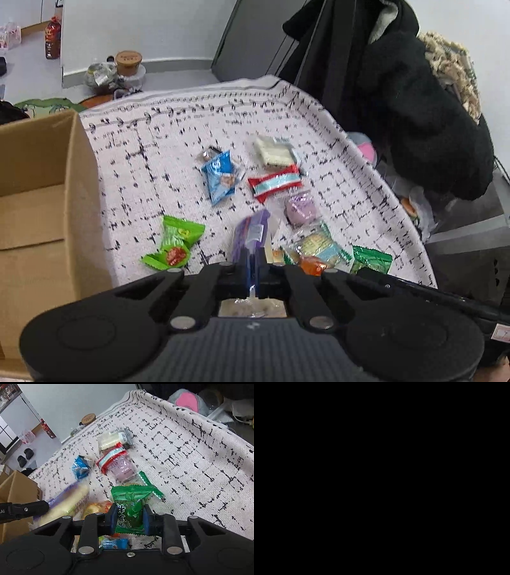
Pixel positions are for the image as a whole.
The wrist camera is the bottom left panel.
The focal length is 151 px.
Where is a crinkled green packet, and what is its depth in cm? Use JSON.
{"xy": [131, 509], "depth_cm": 13.0}
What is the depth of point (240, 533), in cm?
13.7
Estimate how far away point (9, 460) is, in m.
2.03
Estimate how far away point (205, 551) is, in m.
0.05
